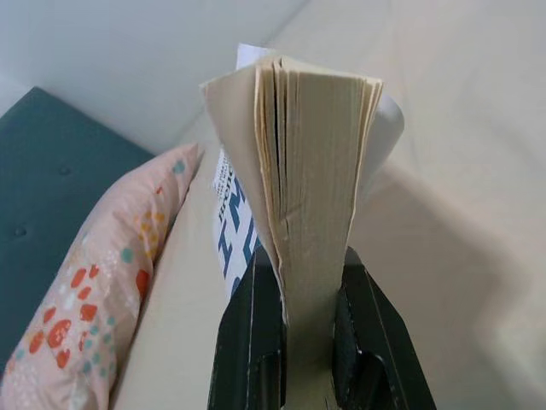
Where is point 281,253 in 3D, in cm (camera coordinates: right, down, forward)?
(0.2, 1.1, 6.8)

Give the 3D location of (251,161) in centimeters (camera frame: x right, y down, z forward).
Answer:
(-0.4, -0.8, 6.8)

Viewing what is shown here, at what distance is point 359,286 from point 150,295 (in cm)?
66.0

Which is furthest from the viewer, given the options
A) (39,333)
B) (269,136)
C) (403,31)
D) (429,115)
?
(39,333)

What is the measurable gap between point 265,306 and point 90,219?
834 millimetres

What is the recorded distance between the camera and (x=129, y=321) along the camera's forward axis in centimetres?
62.5

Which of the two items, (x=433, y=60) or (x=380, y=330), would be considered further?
(x=433, y=60)

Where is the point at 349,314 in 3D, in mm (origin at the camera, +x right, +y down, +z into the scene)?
(15, 23, 68)

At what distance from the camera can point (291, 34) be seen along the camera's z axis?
33.81 inches

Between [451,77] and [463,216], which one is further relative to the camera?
[451,77]

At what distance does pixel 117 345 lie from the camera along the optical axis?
1.967 ft

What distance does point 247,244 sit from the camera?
0.151 m

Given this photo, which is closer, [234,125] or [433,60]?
[234,125]

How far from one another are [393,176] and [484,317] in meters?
0.134

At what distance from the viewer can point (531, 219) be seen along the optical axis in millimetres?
179

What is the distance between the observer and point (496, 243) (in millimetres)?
187

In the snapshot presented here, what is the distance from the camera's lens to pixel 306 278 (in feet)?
0.231

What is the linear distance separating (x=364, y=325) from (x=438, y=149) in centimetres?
22.7

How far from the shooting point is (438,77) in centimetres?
30.3

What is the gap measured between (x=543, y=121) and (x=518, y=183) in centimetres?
4.2

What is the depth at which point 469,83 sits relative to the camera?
268mm

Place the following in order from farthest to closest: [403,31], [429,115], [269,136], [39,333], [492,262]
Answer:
[39,333]
[403,31]
[429,115]
[492,262]
[269,136]

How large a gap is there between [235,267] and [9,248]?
100.5 cm
